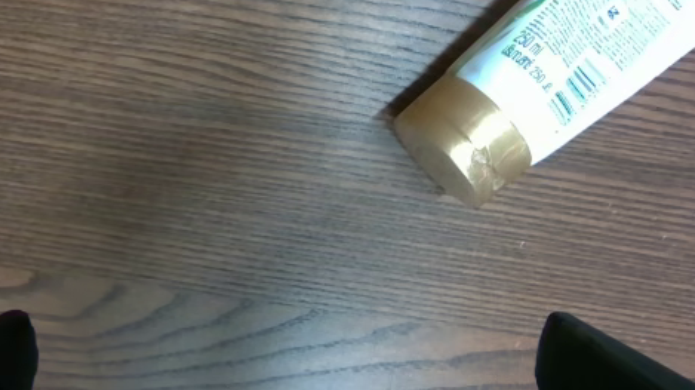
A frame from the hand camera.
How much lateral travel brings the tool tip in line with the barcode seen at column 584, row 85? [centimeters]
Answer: 11.0 cm right
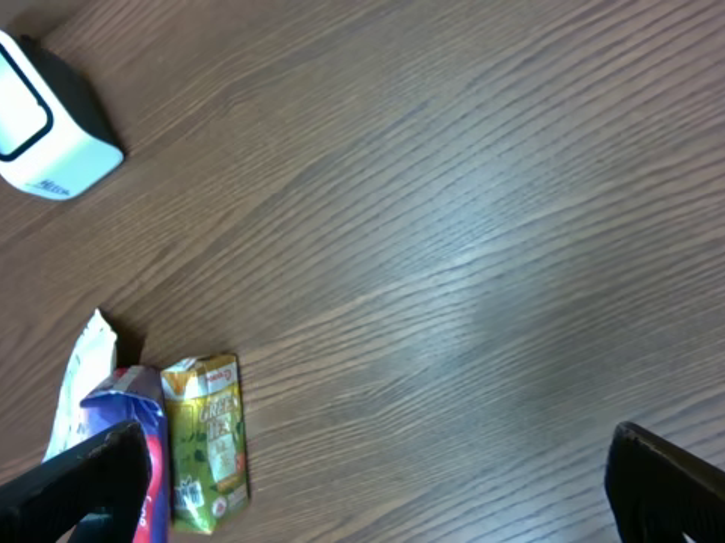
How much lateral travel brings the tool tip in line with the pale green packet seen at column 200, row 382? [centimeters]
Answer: 14.0 cm left
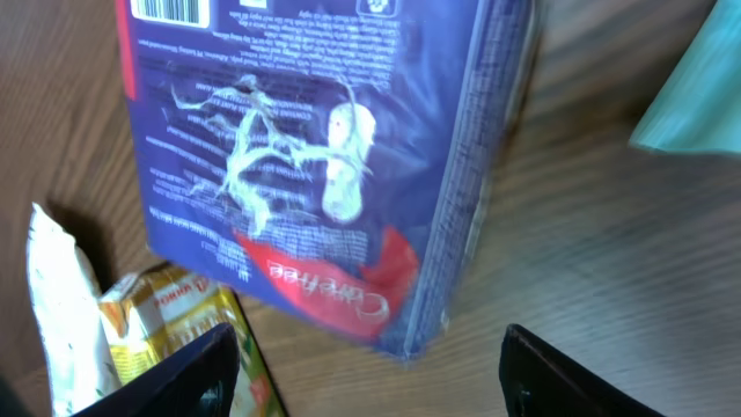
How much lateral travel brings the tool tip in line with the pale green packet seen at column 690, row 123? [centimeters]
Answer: 9.1 cm right
